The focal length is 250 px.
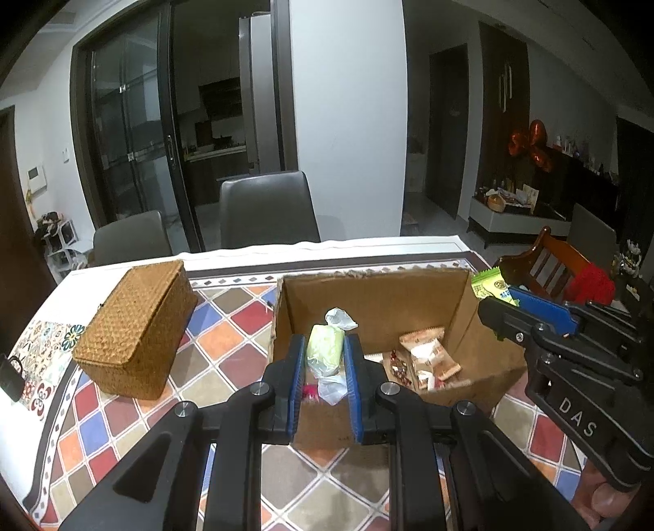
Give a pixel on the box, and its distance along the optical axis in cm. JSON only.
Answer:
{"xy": [380, 302], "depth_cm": 29.6}

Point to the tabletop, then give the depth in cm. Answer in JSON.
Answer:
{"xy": [229, 368], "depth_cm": 34.7}

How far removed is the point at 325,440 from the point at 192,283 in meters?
0.471

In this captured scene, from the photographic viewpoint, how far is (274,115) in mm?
1150

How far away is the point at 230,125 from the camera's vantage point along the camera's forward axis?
2909mm

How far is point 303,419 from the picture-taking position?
0.567 feet

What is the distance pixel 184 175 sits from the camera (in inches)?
51.79

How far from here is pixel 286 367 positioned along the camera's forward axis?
0.094 meters

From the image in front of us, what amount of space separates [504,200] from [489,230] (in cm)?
32.6

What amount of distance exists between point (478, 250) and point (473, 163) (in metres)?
0.901

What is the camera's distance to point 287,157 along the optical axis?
1.199 metres

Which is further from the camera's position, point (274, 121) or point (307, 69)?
point (274, 121)

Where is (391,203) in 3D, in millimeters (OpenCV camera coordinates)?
(396, -437, 1400)

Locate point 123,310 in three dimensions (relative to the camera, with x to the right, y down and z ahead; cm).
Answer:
(-33.6, 5.5, 31.9)

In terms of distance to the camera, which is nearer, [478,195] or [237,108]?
[478,195]

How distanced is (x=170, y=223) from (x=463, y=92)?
3.053 meters

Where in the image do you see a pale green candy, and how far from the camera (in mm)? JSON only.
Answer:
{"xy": [326, 354], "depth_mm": 115}

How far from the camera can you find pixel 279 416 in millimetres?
70

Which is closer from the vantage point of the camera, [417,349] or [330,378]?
[330,378]

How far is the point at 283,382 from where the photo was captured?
8.5cm
